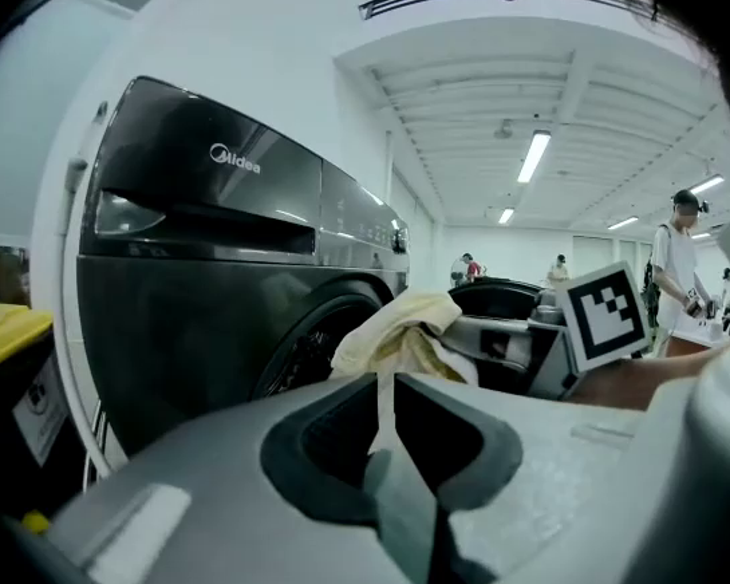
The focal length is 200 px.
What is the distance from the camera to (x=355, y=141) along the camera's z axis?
1.444 meters

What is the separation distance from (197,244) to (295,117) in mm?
1280

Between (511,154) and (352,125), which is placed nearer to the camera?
(352,125)

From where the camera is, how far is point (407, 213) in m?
3.175

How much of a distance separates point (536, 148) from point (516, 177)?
1.419 m

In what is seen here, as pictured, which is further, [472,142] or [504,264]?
[504,264]

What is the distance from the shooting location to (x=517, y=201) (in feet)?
11.104

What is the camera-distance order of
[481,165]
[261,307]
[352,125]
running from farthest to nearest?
[481,165]
[352,125]
[261,307]

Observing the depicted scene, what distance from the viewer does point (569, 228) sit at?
12.323 ft

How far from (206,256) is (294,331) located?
118mm

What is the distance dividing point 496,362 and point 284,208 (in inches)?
9.19

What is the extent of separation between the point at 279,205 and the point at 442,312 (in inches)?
7.12

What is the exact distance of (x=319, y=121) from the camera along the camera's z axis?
1.063 meters

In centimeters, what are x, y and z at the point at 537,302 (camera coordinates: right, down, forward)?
(16.0, 1.3, 15.0)

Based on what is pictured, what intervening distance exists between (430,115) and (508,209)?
8.790 ft

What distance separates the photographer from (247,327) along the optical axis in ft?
0.550

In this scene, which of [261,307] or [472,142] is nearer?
[261,307]

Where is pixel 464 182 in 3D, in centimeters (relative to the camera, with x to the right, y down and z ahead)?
(186.7, -206.9, 323.0)

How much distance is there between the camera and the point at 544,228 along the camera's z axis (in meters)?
4.135

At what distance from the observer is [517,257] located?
448.1 cm

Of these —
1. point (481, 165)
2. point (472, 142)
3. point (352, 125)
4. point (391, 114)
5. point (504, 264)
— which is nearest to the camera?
point (352, 125)

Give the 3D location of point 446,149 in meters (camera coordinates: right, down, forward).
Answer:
(1.147, -2.043, 2.335)

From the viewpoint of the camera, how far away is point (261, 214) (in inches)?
6.38
